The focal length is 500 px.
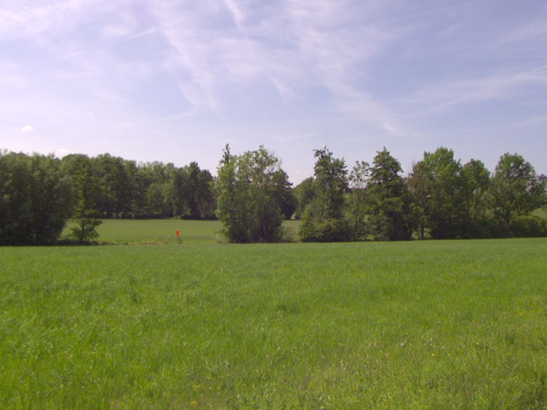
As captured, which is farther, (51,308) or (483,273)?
(483,273)

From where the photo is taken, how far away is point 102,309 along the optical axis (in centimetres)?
844

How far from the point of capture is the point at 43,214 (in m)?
56.8

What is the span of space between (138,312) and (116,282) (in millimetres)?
4523

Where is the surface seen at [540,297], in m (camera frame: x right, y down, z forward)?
(5.86, 1.97, 11.18)

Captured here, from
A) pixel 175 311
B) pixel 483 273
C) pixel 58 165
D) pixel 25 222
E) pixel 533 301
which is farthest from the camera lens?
pixel 58 165

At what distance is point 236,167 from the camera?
7103 cm

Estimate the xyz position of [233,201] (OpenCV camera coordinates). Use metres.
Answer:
(-5.48, -0.39, 68.09)

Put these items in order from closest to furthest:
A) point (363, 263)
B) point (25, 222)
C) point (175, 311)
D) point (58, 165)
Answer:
point (175, 311)
point (363, 263)
point (25, 222)
point (58, 165)

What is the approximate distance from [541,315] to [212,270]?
9220 millimetres

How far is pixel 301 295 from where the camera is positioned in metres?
10.00

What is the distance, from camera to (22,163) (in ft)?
182

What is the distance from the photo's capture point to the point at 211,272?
1536 cm

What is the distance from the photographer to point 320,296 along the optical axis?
10.2m

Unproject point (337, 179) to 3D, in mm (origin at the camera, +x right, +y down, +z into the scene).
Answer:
(10084, -3871, 80285)

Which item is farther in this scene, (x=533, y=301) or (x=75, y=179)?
(x=75, y=179)

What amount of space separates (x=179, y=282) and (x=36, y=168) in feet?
171

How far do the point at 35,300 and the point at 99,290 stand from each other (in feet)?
4.15

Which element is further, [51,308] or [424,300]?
[424,300]

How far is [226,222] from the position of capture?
2844 inches

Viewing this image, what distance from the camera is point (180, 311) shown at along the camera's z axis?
27.4 ft

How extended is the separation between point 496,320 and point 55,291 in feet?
28.0

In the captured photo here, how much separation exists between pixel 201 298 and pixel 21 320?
3393 mm
